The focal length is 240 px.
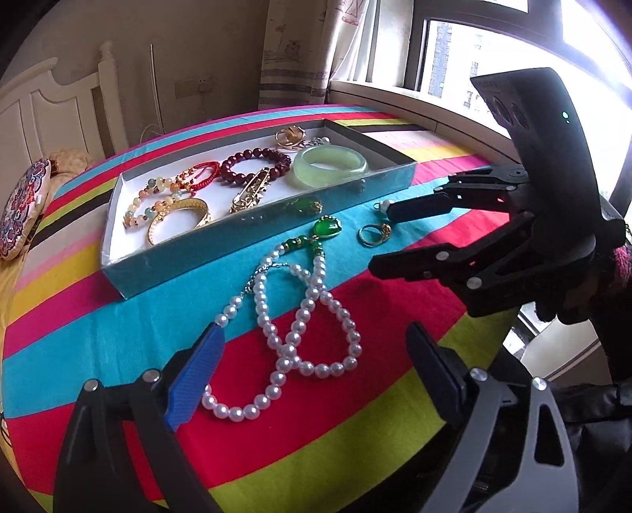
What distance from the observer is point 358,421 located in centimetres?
9.7

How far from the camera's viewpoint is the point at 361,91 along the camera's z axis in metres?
0.589

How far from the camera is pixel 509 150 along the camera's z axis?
1.107 ft

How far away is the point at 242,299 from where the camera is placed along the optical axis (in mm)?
141

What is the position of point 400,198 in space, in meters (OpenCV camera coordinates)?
(0.087, -0.063, 0.232)

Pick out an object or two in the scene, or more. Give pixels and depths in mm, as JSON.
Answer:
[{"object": "striped bed", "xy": [118, 331], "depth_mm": 115}]

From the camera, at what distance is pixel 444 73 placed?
75.0 cm

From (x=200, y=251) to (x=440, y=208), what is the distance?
18.2 cm

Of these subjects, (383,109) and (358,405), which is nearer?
(358,405)

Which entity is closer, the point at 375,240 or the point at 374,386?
the point at 374,386

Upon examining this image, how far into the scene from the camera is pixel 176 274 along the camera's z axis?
148 mm

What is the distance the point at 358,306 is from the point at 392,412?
66mm

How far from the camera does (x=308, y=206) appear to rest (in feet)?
0.591

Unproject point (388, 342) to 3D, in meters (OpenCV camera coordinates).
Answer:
(0.042, 0.047, 0.128)

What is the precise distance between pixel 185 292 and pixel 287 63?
3.080 ft

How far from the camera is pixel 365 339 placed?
12.9 cm

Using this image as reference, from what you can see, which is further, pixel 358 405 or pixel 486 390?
pixel 358 405

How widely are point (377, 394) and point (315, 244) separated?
4.18 inches
